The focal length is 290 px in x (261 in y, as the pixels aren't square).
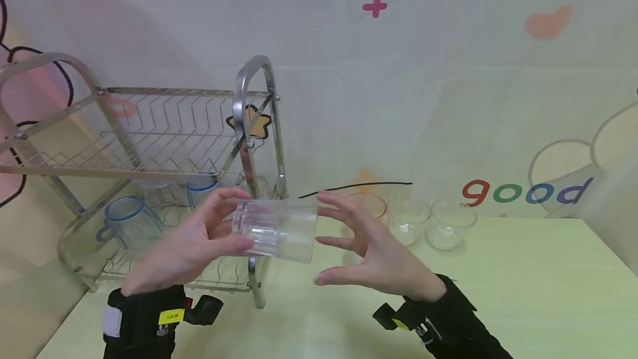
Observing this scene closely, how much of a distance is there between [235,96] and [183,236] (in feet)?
0.590

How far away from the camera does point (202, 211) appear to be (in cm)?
32.5

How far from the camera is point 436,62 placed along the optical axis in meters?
0.469

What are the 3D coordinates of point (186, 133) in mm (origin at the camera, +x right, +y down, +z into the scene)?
(-222, -85, 482)

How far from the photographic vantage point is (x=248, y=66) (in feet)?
1.112

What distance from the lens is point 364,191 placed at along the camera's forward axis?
0.644 m

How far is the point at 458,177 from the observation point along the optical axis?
618 millimetres

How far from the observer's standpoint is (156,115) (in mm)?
490

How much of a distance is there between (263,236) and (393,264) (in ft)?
0.479

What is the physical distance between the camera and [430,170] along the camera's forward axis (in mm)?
610

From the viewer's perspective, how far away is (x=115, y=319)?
0.939 ft

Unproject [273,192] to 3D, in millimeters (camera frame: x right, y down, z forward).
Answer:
(-92, 30, 587)

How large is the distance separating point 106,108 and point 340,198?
1.515 ft

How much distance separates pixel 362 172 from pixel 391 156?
0.071 meters

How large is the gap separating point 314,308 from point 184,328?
0.217 meters

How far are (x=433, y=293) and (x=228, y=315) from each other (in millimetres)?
350

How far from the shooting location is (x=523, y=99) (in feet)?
1.657

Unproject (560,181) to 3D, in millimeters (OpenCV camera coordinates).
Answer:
(506, 4, 614)
